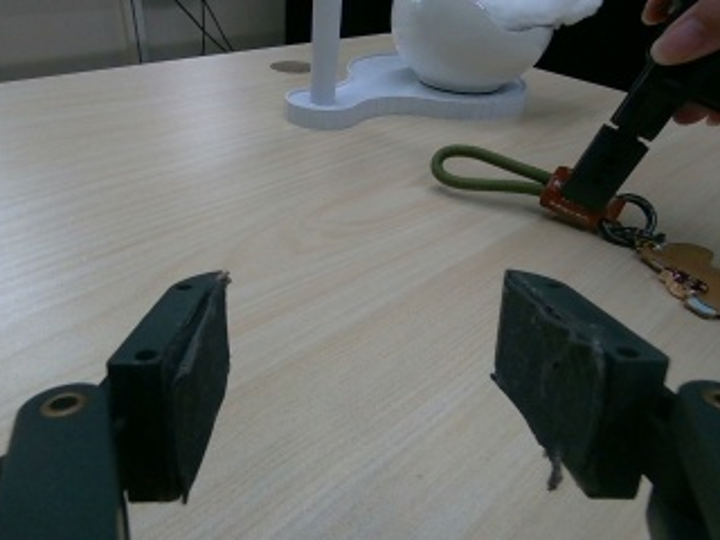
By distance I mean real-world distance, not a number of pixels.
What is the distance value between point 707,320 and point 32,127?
0.414 m

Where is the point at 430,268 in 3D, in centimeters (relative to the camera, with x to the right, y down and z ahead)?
(3.3, -0.1, 23.6)

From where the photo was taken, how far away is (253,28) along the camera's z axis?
1691 mm

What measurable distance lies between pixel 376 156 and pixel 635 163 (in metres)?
0.154

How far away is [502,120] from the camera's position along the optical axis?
417 millimetres

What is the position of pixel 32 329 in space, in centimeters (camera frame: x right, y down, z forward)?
(-12.4, 2.3, 17.5)

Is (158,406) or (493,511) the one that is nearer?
(158,406)

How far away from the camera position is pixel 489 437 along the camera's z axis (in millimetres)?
162

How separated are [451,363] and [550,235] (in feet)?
0.405

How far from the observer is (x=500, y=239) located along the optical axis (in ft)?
0.867

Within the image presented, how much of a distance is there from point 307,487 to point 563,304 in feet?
0.304

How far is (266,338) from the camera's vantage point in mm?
186

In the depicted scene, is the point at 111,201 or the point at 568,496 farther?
the point at 111,201

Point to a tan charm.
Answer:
[709, 289]

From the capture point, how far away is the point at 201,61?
496mm

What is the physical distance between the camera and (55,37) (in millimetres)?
1346

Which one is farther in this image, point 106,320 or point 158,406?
point 106,320

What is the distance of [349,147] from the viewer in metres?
0.343
